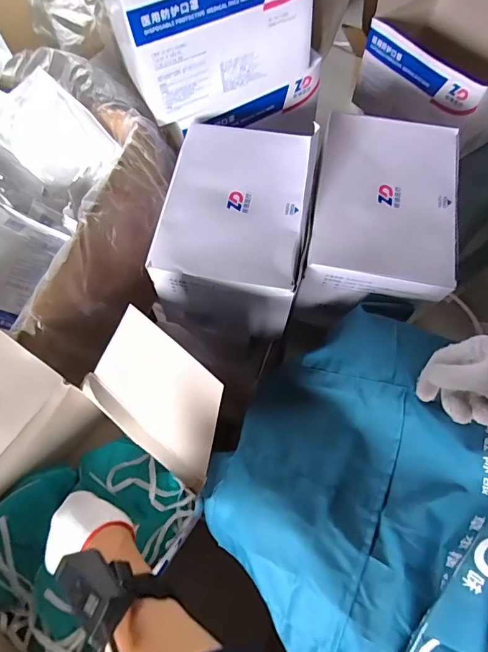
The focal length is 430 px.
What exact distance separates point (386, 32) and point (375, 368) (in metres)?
0.654

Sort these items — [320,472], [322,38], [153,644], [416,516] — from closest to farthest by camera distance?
[153,644]
[416,516]
[320,472]
[322,38]

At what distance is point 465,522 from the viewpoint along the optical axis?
442 millimetres

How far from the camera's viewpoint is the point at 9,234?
59.0cm

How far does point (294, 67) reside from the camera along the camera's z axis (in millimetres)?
674

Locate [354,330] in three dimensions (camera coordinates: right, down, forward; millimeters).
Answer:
(148, 4, 584)

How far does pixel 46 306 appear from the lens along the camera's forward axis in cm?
51.0

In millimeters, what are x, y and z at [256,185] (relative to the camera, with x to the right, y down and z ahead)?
(17, -202, 613)

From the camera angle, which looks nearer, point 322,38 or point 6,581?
point 6,581

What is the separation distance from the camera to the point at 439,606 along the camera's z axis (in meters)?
0.395

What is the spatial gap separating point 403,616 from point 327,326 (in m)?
0.430

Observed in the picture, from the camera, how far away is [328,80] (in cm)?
153.8

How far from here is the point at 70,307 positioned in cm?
53.3

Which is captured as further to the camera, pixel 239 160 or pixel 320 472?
pixel 239 160

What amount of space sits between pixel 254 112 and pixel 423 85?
0.342 m

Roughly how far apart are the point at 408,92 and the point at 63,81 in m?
0.630

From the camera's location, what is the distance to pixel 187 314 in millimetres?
673

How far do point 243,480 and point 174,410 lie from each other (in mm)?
111

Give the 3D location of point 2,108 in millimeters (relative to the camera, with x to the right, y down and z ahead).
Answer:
(-329, -297, 572)

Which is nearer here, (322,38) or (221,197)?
(221,197)

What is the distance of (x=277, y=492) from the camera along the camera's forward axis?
0.477 meters

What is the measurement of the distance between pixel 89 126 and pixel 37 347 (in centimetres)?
34.5

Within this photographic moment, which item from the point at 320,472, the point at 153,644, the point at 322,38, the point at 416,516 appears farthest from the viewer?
the point at 322,38
